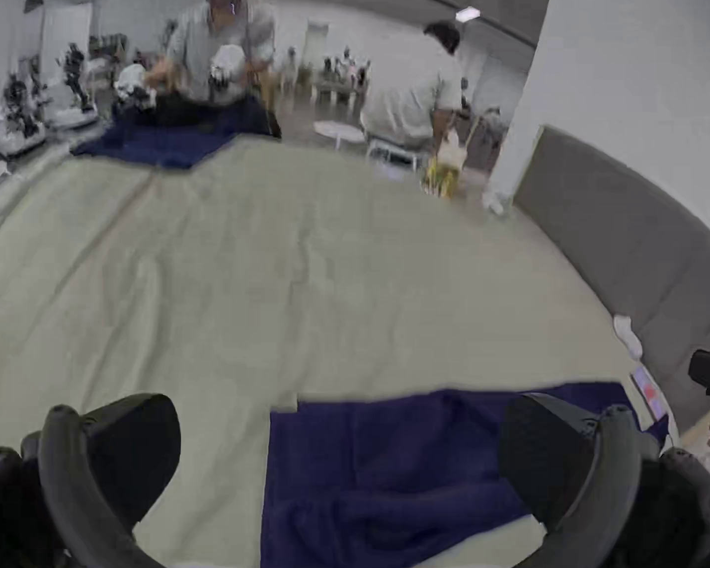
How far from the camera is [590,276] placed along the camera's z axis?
697 millimetres

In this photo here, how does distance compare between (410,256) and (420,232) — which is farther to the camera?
(420,232)

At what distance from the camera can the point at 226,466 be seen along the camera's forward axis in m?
0.216

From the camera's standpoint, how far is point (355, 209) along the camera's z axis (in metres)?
0.641

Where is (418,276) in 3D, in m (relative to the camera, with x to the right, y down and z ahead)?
(0.116, -0.014, 0.508)

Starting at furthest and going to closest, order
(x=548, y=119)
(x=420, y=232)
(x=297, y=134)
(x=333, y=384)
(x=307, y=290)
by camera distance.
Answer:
(x=297, y=134) → (x=548, y=119) → (x=420, y=232) → (x=307, y=290) → (x=333, y=384)

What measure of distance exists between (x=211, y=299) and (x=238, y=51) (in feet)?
3.606

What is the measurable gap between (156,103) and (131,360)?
1166 millimetres

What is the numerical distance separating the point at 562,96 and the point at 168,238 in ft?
5.222

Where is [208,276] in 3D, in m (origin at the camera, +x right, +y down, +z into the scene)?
(-0.215, -0.009, 0.380)

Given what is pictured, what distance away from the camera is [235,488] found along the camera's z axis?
0.669ft

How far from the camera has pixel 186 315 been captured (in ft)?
1.058

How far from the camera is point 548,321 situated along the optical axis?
0.508 metres

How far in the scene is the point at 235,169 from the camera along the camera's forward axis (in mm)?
665

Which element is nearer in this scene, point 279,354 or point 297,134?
point 279,354

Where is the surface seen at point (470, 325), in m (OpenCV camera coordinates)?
(0.191, 0.070, 0.444)

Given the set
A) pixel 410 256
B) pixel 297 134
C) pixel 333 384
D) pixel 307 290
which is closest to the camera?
pixel 333 384

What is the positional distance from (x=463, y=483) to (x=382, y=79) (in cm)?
147.8

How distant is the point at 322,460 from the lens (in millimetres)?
241

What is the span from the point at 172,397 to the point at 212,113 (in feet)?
3.865

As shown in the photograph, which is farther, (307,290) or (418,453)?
(307,290)

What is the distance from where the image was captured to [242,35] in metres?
0.806

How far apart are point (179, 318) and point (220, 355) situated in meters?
0.081
